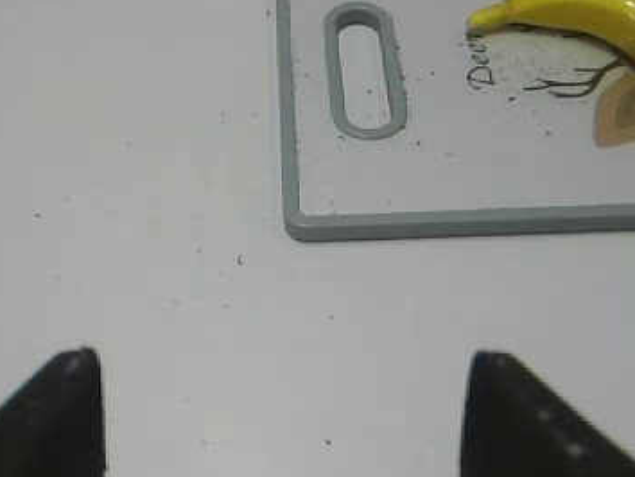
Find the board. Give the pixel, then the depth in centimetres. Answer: (x=406, y=201), 43 cm
